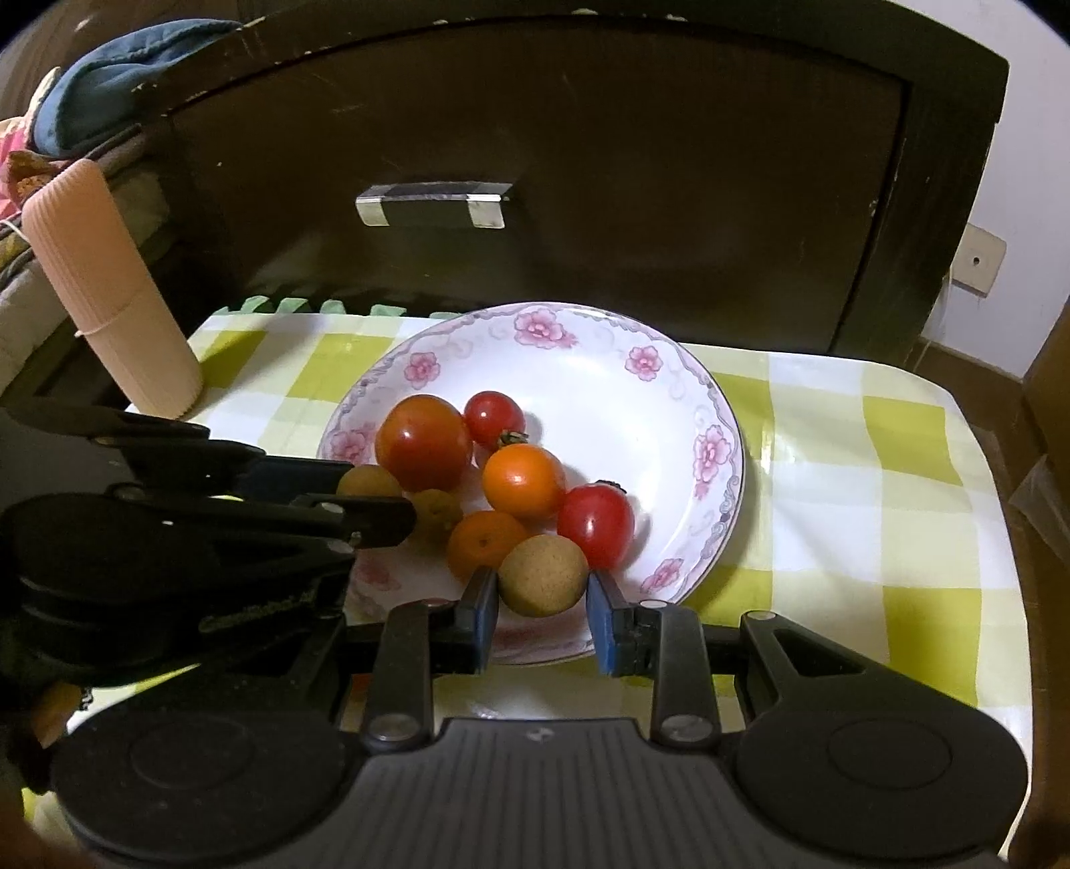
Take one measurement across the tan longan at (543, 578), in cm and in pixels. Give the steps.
Real span ≈ 2.4 cm
Opposite edges: (532, 537), (554, 615)
Span in the image = √((554 - 532)² + (615 - 537)²) = 81 px
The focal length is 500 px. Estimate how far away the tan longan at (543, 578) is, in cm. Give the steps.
Depth = focal length · real span / span in the image = 500 · 2.4 / 81 = 14.8 cm
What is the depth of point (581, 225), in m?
0.24
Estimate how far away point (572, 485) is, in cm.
22.3
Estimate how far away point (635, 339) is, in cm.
24.2
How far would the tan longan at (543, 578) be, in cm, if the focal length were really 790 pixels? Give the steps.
Depth = focal length · real span / span in the image = 790 · 2.4 / 81 = 23.4 cm
